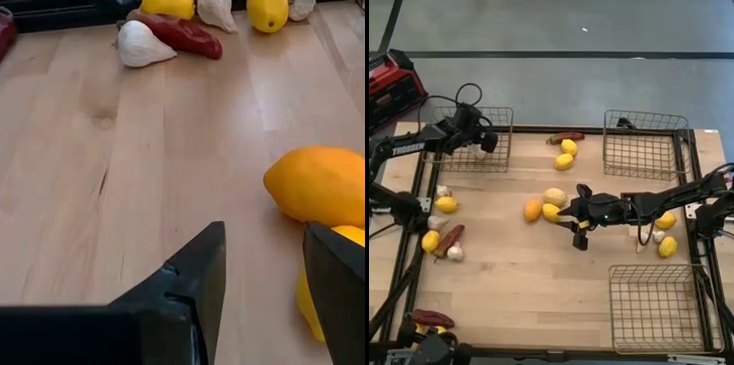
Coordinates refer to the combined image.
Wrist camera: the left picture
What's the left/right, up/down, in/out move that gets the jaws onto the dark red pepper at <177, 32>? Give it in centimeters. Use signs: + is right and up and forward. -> (-7.3, 8.4, 32.3)
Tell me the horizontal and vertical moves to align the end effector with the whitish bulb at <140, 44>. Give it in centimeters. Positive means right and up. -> (-11.1, 7.1)
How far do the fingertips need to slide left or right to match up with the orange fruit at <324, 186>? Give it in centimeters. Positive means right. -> 4.9
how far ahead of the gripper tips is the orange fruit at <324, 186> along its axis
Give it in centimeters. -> 9.7
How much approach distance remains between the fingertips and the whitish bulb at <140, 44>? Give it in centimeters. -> 29.8
